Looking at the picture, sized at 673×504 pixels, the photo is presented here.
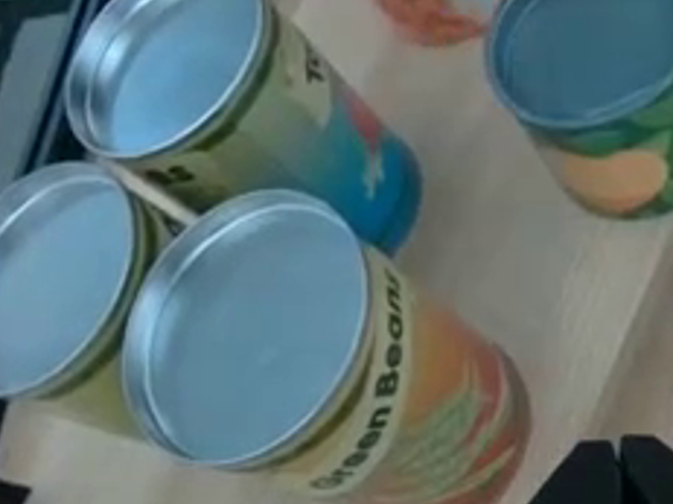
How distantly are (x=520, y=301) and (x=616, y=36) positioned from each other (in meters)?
0.09

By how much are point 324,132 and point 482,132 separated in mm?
71

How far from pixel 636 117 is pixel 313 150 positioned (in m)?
0.10

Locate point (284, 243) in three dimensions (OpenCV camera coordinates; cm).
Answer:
(-1.1, -0.2, 23.0)

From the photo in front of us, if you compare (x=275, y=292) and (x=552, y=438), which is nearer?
(x=275, y=292)

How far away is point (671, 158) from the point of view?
26.2 centimetres

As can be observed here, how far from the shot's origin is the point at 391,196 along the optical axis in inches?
12.71

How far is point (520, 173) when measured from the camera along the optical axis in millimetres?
320

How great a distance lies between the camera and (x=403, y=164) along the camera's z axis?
1.089ft

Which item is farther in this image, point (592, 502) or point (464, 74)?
point (464, 74)

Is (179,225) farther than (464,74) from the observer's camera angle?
No

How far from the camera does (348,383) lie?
0.673 feet

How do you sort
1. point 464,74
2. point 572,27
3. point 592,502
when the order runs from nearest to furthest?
point 592,502, point 572,27, point 464,74

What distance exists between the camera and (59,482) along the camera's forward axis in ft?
1.22

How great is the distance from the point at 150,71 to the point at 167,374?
0.10 meters

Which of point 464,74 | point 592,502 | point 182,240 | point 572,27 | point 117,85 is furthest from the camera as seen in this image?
point 464,74

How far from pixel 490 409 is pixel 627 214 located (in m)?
0.08

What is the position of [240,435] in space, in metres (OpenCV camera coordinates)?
(-0.020, 0.041, 0.214)

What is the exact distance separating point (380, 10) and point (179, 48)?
123mm

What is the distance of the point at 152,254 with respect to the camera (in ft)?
0.85

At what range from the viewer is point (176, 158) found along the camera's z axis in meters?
0.27

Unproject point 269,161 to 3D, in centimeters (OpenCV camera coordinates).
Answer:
(-1.7, -2.5, 28.0)

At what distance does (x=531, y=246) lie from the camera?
1.003 feet
